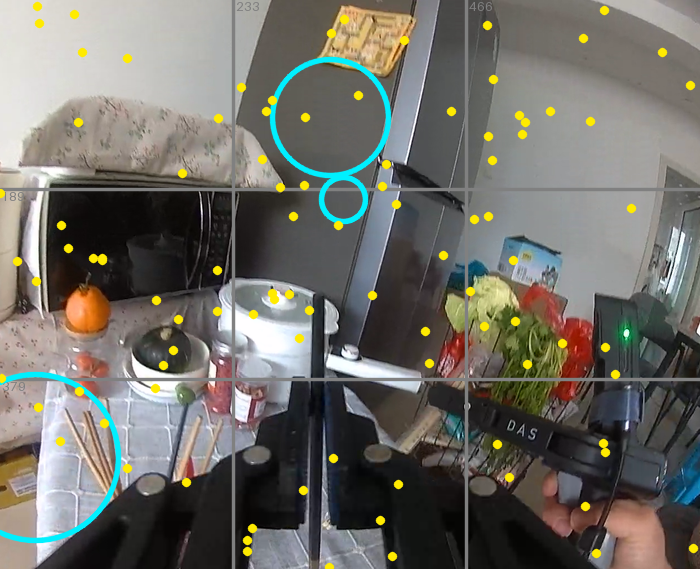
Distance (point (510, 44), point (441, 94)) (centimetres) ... 283
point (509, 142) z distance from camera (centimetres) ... 266
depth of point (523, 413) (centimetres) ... 15
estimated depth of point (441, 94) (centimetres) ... 79
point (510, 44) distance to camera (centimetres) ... 244
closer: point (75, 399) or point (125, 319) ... point (75, 399)
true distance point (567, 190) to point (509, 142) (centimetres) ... 68
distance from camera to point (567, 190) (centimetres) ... 242
